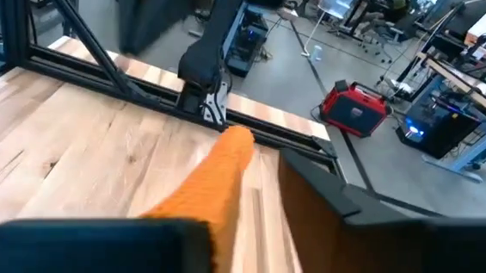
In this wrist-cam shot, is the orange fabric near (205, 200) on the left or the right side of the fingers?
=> left
